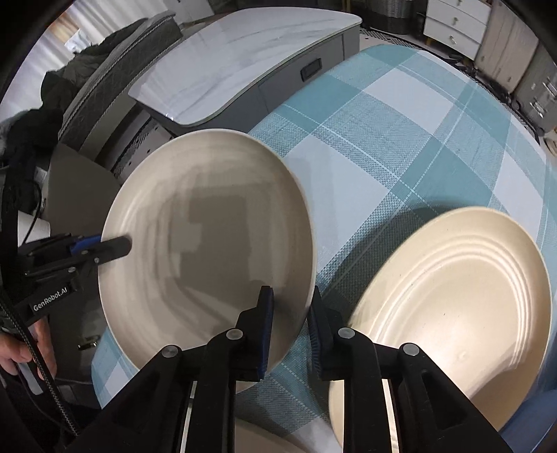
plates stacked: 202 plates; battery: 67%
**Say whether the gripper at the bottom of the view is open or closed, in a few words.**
It's open.

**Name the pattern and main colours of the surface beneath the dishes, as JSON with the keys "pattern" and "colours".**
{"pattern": "checked", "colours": ["blue", "white"]}

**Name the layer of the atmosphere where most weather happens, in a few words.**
The troposphere

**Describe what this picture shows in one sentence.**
Black gripper fingers reach towards cream plates on a blue and white checked tablecloth, with another robotic gripper at the left and a marble-topped table in the background.

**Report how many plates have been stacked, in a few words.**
202 plates

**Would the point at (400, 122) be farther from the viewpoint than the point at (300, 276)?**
Yes

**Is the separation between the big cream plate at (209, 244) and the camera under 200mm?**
Yes

